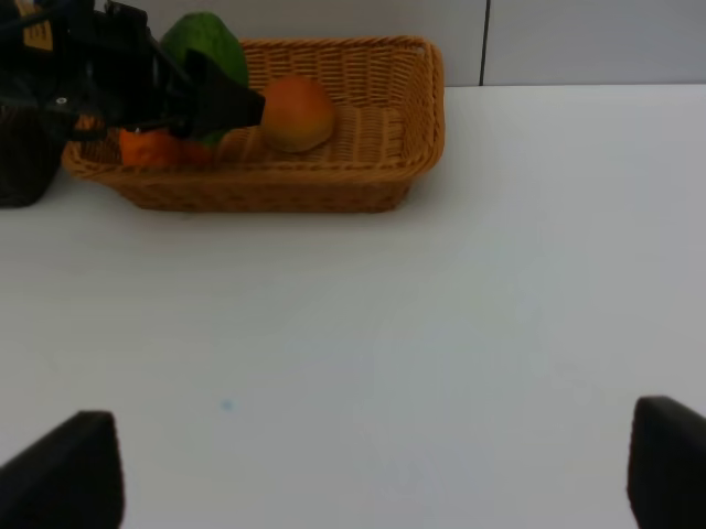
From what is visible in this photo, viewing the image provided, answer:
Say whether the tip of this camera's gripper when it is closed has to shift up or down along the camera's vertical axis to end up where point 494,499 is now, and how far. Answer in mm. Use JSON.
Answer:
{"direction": "down", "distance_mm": 98}

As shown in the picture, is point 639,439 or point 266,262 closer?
point 639,439

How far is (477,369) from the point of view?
0.43 m

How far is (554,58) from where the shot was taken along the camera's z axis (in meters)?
0.62

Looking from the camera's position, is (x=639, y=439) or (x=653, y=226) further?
(x=653, y=226)

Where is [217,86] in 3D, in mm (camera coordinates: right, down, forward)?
(-86, -119, 431)

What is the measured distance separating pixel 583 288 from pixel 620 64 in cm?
26.7

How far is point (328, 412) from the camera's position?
0.42m

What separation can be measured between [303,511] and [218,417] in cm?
8.5

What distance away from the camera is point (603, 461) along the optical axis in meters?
0.39

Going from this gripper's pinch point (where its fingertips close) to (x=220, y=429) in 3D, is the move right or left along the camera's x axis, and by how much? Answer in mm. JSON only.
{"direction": "left", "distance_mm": 87}

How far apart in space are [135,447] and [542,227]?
332mm

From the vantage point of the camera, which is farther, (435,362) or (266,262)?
(266,262)

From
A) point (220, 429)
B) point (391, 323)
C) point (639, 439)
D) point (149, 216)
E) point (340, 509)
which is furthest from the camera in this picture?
point (149, 216)

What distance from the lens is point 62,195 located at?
0.58 meters

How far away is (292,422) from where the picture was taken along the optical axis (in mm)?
417

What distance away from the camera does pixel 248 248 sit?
524 millimetres

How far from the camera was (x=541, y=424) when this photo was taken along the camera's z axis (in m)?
0.41

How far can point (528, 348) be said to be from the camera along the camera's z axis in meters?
0.44

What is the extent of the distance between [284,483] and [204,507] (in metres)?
0.05

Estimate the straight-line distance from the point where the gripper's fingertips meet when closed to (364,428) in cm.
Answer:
29.9

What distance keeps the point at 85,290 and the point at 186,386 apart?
0.422 feet

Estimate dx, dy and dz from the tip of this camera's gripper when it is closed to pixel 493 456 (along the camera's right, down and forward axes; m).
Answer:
(0.079, 0.079, 0.273)

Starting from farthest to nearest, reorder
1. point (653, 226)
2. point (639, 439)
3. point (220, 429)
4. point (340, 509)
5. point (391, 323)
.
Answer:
point (653, 226) → point (391, 323) → point (220, 429) → point (340, 509) → point (639, 439)

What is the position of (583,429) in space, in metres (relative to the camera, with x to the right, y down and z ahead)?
(0.139, 0.095, 0.401)

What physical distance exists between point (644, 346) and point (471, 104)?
0.30 meters

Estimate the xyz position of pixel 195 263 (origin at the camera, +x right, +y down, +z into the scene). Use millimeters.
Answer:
(-121, -5, 517)
